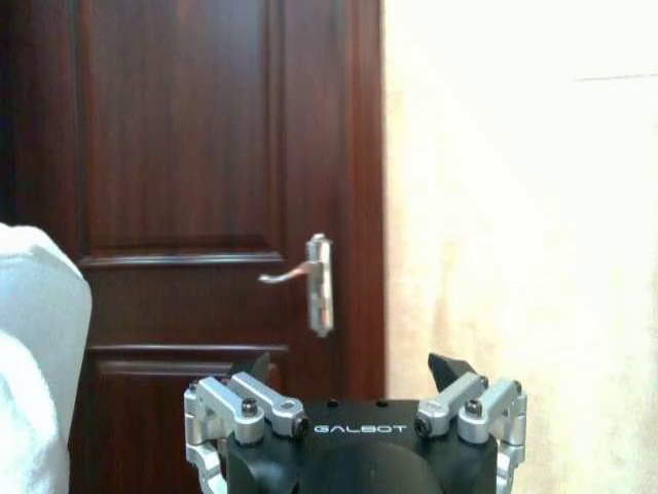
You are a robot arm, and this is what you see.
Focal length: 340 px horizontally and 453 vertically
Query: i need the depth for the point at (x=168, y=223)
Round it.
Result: About 27 in from the camera.
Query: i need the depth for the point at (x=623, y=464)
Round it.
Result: About 20 in from the camera.
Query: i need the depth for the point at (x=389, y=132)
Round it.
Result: About 21 in from the camera.
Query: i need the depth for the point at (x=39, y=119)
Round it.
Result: About 28 in from the camera.
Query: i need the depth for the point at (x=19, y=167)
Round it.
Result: About 27 in from the camera.
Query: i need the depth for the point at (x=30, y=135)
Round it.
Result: About 28 in from the camera.
